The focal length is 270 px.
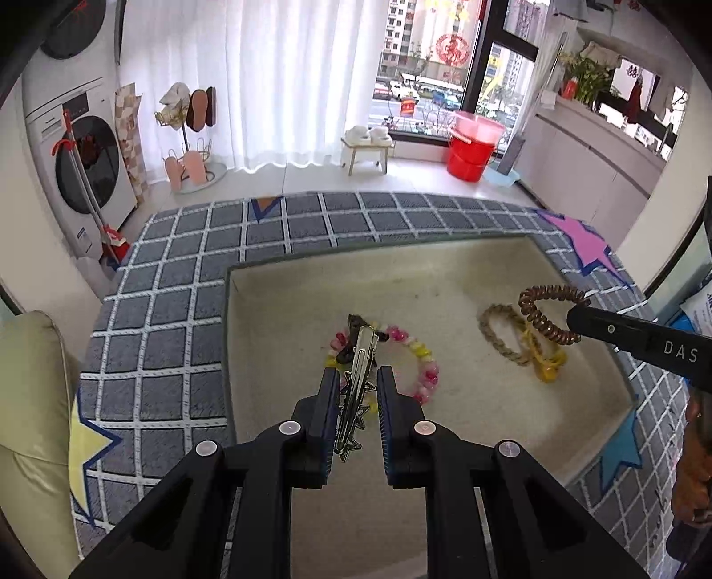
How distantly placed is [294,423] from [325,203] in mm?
259

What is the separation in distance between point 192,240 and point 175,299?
3.12 inches

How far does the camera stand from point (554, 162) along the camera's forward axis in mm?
1305

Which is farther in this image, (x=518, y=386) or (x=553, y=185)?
(x=553, y=185)

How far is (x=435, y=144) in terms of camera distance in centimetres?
166.5

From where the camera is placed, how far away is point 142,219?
3.674 feet

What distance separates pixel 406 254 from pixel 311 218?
0.373 ft

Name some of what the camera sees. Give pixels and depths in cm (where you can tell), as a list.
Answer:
- tan braided ring (499, 333)
- pink-and-yellow bead bracelet (422, 365)
- silver hair clip (362, 356): 13.1 cm
- cream sofa (26, 400)
- beige tray (289, 347): 17.7 cm

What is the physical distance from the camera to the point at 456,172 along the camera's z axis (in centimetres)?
164.0

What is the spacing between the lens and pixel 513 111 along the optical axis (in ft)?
4.81

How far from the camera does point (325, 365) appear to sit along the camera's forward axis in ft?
0.56

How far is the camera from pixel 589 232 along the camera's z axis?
0.37m

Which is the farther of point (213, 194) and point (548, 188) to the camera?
point (548, 188)

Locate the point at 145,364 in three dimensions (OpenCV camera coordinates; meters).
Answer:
(-0.158, 0.044, 0.155)

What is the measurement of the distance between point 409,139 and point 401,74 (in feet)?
1.58

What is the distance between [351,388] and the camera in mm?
124

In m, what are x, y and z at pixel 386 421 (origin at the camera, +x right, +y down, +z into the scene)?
(0.009, 0.037, 0.082)

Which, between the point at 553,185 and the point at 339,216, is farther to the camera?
the point at 553,185
